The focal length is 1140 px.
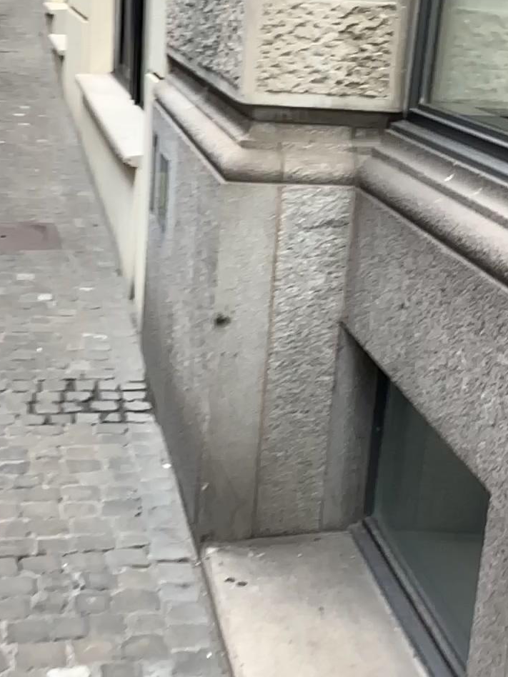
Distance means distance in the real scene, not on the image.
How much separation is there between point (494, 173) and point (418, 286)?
30 cm

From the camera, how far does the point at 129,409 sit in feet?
13.0

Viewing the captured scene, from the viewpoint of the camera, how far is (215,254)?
9.33 ft

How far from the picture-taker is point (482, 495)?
239cm

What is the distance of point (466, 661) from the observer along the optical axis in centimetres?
188

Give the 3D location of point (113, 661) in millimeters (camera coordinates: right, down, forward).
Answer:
(-301, 689, 2450)

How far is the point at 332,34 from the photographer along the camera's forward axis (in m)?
2.61

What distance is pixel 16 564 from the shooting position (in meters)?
2.84

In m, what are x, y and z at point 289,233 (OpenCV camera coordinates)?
(0.09, -0.25, 2.71)

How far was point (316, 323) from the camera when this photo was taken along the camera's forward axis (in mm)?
2797

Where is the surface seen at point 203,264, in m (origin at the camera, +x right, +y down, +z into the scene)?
(-0.13, -0.20, 3.02)

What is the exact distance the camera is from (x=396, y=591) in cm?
259

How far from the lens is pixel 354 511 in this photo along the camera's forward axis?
3.02m
